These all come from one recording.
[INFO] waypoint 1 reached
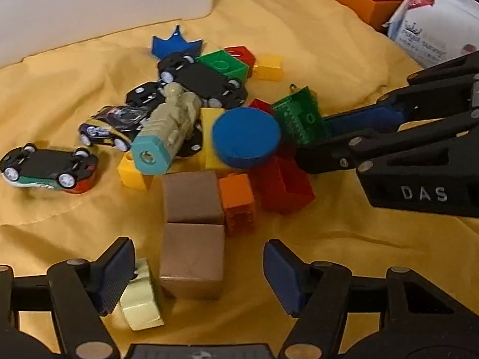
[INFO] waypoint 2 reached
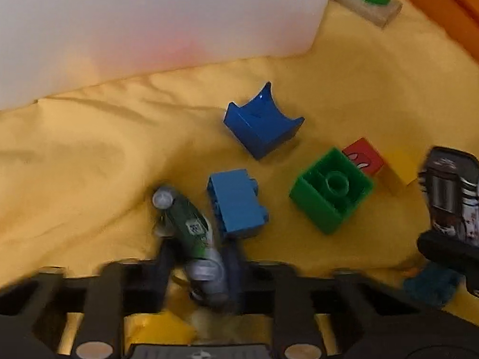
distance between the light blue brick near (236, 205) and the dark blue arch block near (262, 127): 48 millimeters
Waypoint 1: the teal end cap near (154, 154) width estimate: 21 millimeters
